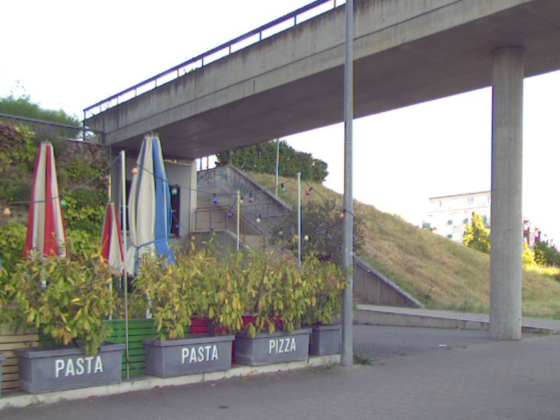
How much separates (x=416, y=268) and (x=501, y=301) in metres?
11.0

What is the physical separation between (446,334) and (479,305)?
7.90m

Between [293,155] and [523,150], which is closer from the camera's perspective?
[523,150]

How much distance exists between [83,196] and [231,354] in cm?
1469

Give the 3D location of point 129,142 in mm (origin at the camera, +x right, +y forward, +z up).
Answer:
(-5074, 21904, 2161)

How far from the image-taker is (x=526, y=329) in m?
13.6

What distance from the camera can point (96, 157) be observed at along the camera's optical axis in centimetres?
2162

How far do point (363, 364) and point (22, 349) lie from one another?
4.45m

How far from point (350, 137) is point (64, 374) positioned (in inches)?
192

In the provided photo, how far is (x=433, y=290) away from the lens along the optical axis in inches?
850

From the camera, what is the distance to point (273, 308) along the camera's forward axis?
8321mm

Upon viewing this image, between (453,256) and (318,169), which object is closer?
(453,256)

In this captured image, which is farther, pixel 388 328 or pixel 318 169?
pixel 318 169

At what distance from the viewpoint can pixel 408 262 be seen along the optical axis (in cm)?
2394

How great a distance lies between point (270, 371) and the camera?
8.04m

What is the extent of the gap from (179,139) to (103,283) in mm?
15120

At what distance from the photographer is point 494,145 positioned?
1265 cm

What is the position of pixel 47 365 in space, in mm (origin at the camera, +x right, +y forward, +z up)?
(-2333, 6311, -1495)

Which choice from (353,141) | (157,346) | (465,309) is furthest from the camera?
(465,309)

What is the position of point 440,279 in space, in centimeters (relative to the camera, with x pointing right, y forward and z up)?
(588, 2315, -244)

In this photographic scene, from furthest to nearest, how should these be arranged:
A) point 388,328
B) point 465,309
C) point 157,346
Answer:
1. point 465,309
2. point 388,328
3. point 157,346

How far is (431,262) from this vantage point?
24907mm

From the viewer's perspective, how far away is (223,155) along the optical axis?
2828 centimetres
